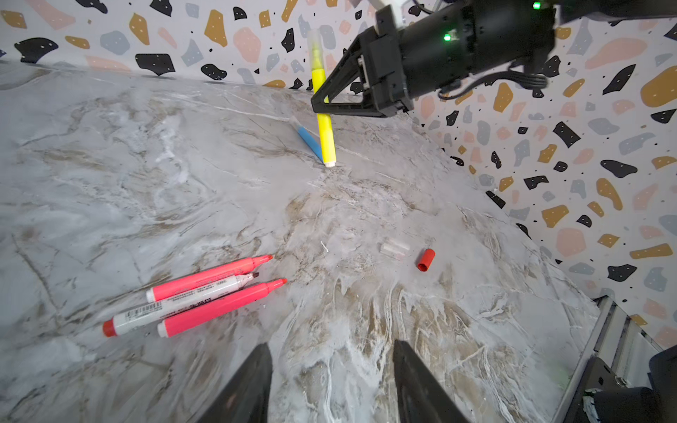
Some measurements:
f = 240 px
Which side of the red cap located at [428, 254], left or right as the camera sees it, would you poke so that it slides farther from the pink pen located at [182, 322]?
Left
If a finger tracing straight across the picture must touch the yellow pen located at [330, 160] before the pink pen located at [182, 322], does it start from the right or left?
Right
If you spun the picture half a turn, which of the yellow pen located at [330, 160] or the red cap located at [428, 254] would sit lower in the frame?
The yellow pen
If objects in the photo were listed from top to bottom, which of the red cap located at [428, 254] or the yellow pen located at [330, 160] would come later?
The red cap
